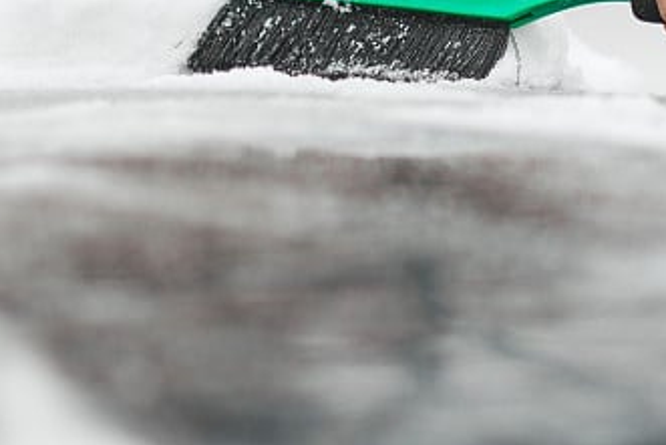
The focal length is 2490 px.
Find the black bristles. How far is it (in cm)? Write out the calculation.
Position in the image: (347, 39)
Opposite edges: (202, 35), (504, 47)
Size in the image = sqrt((504 - 202)^2 + (47 - 35)^2) = 302 px
Actual size ≈ 15.0 cm
Depth = focal length * actual size / size in the image = 2490 * 15.0 / 302 = 123.7 cm
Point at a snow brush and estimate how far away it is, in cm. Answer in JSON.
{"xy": [455, 19], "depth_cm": 124.6}
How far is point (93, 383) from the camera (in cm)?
79.4
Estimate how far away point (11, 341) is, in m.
0.82
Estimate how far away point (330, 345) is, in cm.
81.3
